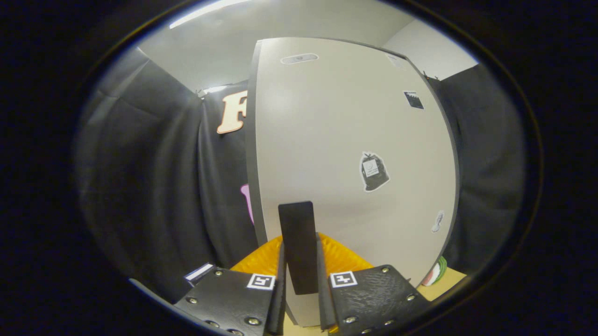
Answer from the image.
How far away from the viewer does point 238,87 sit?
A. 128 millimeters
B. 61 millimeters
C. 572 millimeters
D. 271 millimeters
C
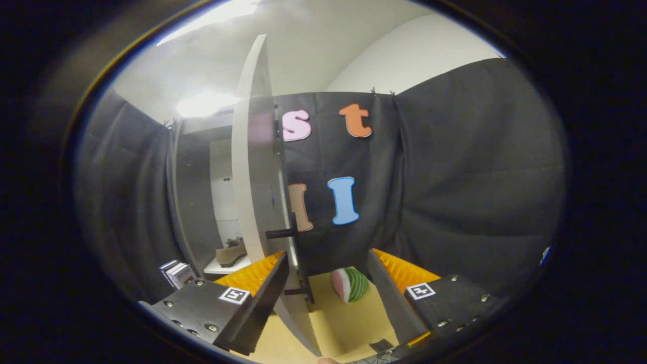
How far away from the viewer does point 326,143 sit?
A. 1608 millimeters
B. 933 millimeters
B
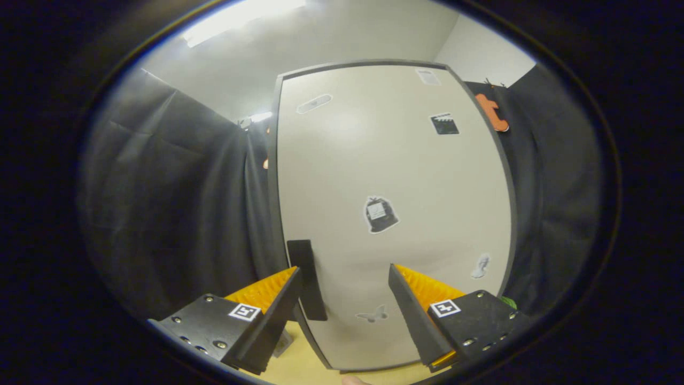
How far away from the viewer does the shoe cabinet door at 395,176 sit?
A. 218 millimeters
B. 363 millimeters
A
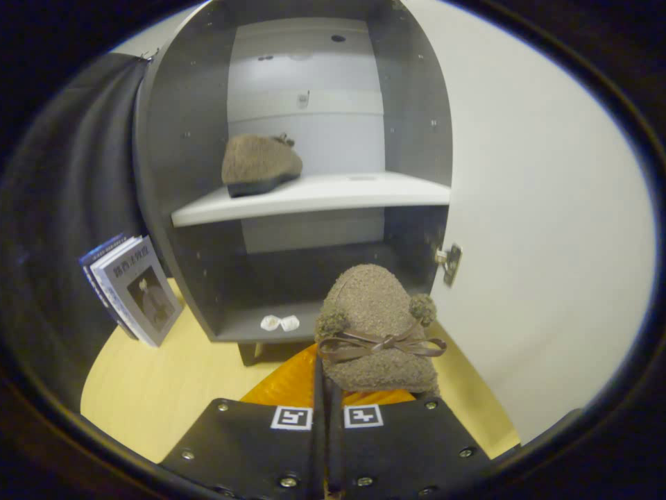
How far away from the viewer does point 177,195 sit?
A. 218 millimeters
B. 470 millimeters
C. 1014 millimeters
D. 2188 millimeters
A
